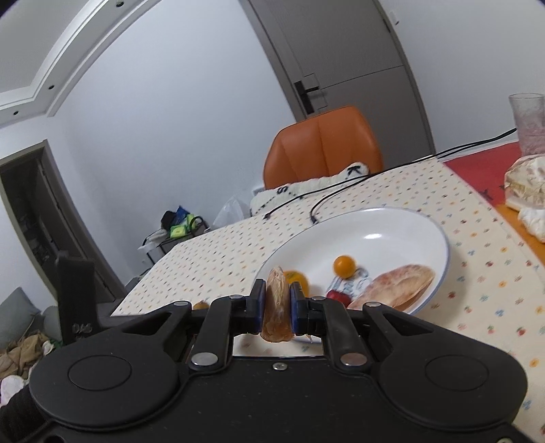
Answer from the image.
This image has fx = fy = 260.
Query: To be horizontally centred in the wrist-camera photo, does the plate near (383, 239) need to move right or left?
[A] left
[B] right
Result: A
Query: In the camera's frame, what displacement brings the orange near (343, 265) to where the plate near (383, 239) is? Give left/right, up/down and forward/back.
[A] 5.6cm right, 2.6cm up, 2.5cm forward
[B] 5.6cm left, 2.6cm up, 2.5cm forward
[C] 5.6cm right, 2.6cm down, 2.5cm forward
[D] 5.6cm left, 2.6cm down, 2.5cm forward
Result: A
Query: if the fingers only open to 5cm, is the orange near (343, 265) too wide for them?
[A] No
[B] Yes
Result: A
